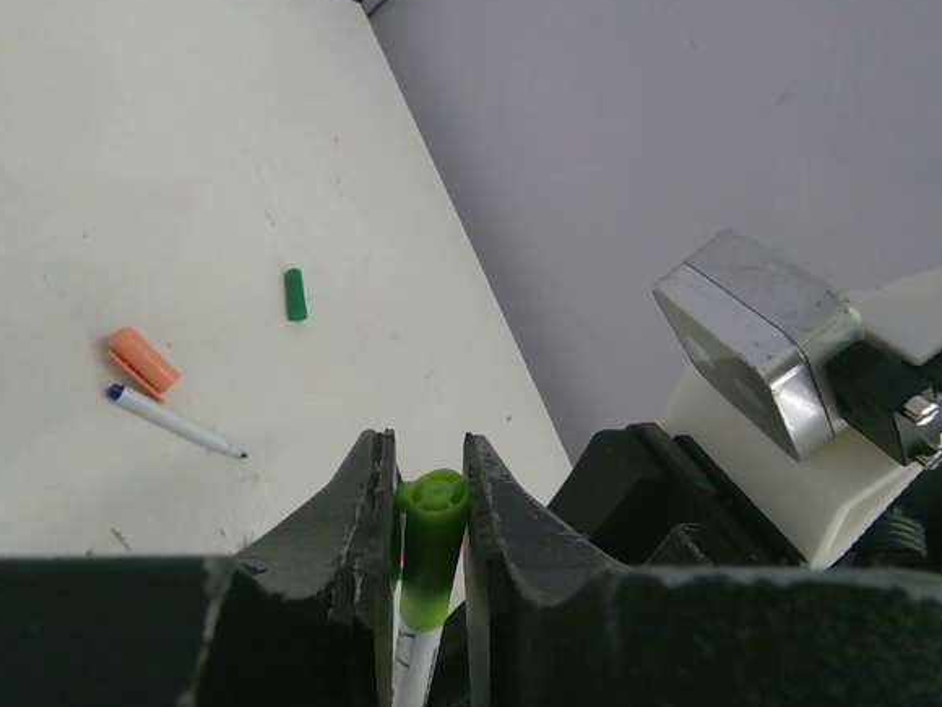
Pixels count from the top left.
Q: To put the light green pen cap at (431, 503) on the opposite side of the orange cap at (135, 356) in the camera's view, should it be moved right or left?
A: Left.
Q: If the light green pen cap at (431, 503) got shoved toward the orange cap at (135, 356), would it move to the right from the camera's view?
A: No.
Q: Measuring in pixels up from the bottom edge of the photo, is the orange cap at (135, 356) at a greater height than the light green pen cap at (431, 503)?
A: Yes.
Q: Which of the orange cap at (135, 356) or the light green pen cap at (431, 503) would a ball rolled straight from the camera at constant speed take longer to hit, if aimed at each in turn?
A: The orange cap.
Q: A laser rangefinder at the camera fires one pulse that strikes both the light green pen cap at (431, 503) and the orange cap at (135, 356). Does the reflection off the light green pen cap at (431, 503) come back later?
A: No.
